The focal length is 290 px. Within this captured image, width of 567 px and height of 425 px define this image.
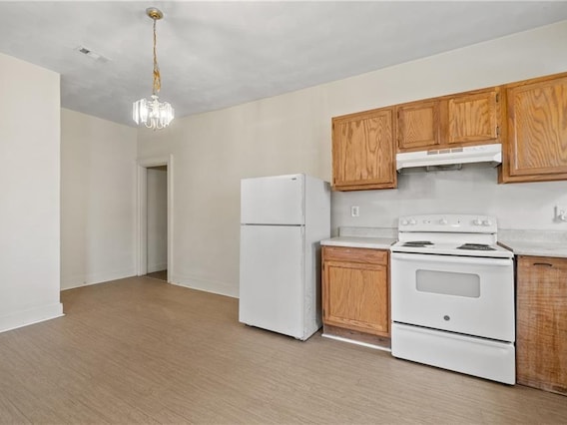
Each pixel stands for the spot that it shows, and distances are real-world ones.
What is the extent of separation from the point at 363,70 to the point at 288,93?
97cm

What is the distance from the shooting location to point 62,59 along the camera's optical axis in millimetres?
2878

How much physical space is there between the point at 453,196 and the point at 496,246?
60cm

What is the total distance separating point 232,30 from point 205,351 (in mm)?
2754

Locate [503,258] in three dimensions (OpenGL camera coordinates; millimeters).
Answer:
(1537, -325, -2109)

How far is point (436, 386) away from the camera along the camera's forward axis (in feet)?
6.73

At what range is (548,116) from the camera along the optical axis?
222 cm

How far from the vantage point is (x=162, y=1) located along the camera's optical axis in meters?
2.10

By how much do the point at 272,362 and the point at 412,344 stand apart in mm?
1132

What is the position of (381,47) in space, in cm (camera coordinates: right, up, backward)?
(92, 155, -277)

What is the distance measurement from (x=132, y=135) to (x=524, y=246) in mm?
5716

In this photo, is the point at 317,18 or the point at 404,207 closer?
the point at 317,18

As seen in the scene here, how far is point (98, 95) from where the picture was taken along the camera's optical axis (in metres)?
3.77

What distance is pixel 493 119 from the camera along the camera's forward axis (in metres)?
2.39

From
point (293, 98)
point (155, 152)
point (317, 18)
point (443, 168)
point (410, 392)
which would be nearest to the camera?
point (410, 392)

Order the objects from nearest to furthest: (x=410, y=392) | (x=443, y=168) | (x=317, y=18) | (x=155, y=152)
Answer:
(x=410, y=392) → (x=317, y=18) → (x=443, y=168) → (x=155, y=152)

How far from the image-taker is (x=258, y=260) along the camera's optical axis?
117 inches

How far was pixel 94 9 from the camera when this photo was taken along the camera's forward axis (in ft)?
7.09

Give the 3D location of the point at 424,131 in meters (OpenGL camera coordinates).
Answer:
(1.24, 0.72, -2.63)

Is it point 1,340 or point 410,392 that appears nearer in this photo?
point 410,392

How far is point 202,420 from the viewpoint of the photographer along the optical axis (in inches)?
65.4

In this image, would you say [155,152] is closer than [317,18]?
No

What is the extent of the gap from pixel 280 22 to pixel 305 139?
144cm
